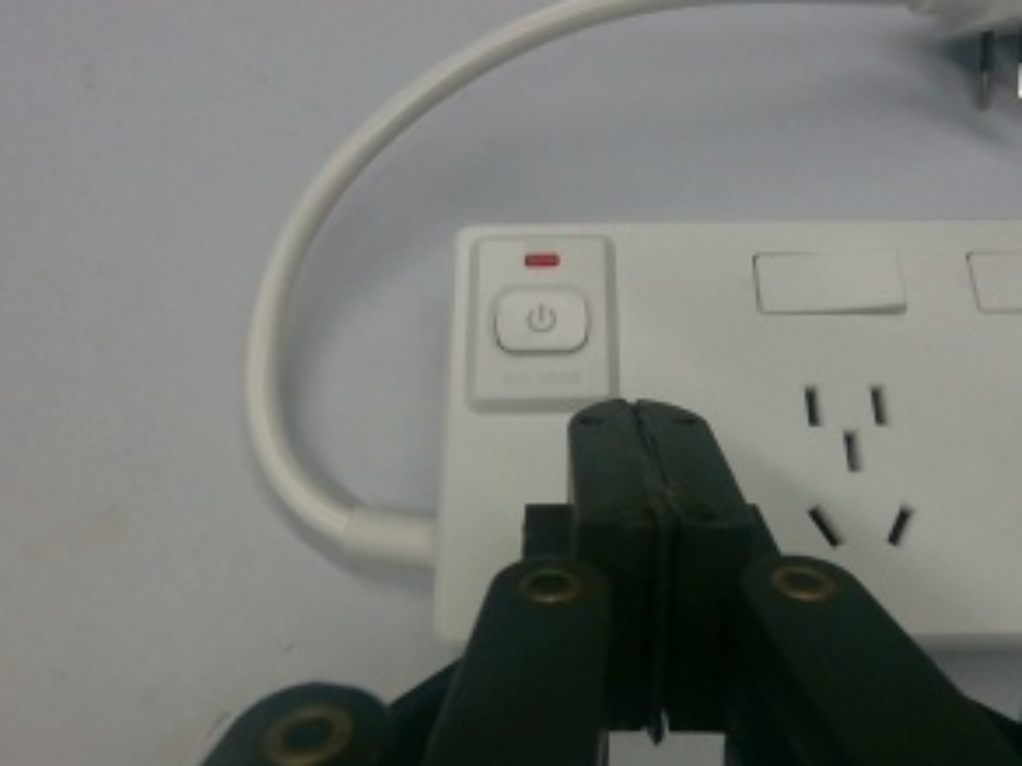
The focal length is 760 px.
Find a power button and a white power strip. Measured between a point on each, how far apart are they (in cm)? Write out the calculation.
Power button: at (537, 313), depth ≈ 15.0 cm
White power strip: at (1002, 393), depth ≈ 14.6 cm
Difference across the image ≈ 9.1 cm
Depth difference = 15.0 - 14.6 = 0.4 cm
Straight-line distance = √(difference across the image² + depth difference²) = √(9.1² + 0.4²) = 9.1 cm
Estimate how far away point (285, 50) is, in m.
0.210
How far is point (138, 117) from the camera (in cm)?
20.2
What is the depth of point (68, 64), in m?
0.208
